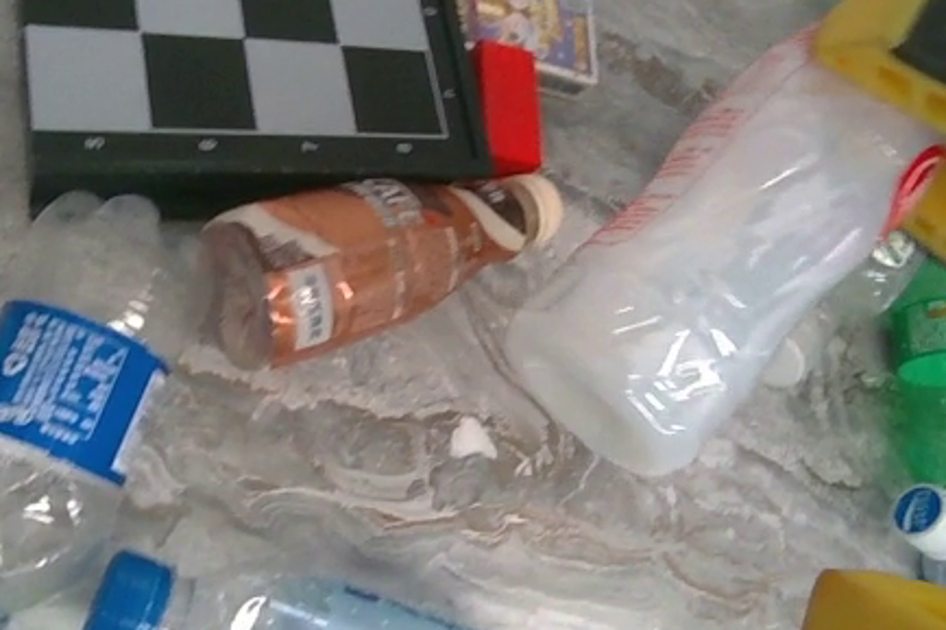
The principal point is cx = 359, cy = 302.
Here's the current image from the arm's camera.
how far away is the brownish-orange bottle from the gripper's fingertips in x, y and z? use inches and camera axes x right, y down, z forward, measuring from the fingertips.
[-0.6, -1.8, 7.6]
